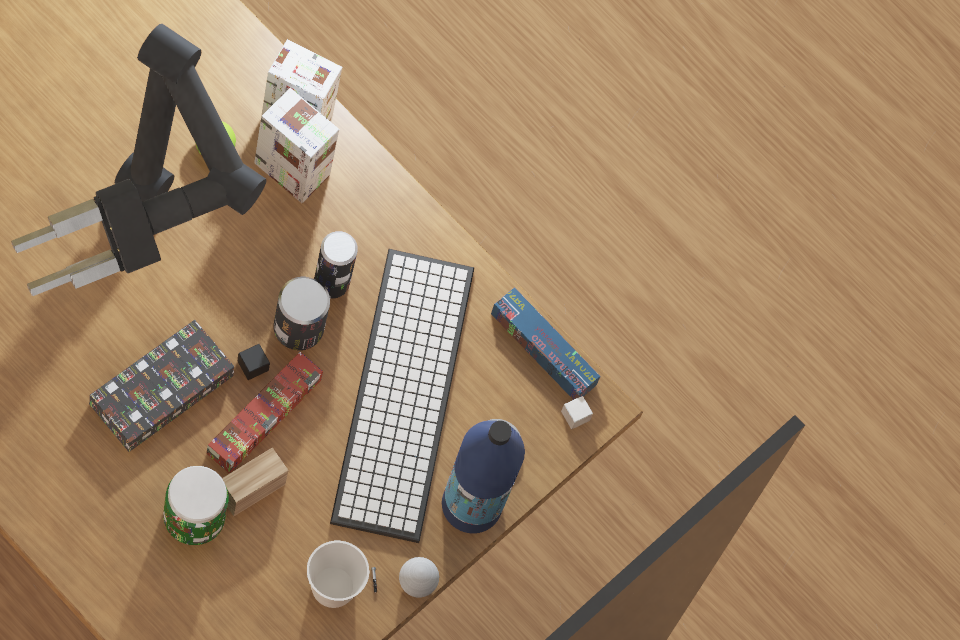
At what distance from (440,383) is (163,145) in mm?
536

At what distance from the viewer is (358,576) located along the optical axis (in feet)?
14.864

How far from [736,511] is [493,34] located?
1.500 metres

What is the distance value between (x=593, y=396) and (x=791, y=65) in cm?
131.4

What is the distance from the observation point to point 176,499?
4463 millimetres

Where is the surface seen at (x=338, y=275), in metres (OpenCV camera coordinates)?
(-0.203, -0.064, 4.634)

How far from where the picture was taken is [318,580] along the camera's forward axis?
14.939ft

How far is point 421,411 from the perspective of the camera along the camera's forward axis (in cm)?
465.4

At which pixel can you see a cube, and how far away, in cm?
(577, 412), 466.9 cm

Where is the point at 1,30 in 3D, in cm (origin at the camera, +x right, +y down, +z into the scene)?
(-71.4, -43.2, 481.3)

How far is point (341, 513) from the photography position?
15.030 feet

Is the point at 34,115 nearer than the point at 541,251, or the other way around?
the point at 34,115

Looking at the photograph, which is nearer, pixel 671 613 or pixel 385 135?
pixel 671 613

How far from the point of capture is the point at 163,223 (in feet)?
14.252

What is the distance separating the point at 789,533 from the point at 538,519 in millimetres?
432

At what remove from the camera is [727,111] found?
5777mm

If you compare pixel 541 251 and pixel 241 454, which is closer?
pixel 241 454

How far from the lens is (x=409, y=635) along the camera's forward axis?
534.0cm
